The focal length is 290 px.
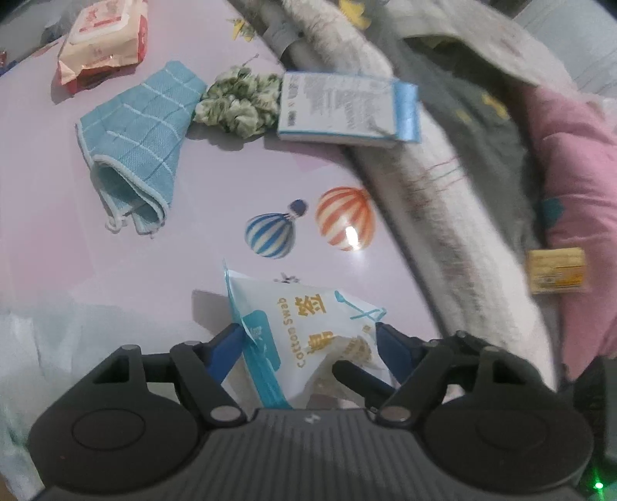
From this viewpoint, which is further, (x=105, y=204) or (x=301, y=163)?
(x=301, y=163)

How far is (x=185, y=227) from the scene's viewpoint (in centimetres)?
22.4

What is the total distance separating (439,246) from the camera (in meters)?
0.264

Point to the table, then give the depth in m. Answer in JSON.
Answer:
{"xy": [215, 185], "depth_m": 0.239}

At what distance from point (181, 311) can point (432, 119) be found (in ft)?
1.045

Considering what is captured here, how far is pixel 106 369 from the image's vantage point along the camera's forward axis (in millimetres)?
74

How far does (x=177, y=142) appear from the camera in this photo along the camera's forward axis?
0.214 meters

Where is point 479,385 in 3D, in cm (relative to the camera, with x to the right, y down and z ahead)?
(4.7, 3.3, 6.6)

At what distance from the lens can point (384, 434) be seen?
0.178ft

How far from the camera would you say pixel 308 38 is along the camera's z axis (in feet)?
0.894

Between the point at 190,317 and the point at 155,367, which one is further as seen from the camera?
the point at 190,317

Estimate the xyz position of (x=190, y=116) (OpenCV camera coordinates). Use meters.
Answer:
(-0.109, -0.136, 0.227)

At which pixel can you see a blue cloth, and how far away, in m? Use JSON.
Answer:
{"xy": [134, 131], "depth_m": 0.198}

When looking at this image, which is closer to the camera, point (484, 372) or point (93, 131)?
point (484, 372)

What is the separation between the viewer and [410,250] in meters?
0.282

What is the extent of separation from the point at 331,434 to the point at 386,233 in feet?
0.806

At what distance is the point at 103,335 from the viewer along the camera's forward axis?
184 mm

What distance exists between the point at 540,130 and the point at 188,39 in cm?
57.4

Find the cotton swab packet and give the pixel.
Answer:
(304, 339)

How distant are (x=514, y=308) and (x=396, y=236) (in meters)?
0.161
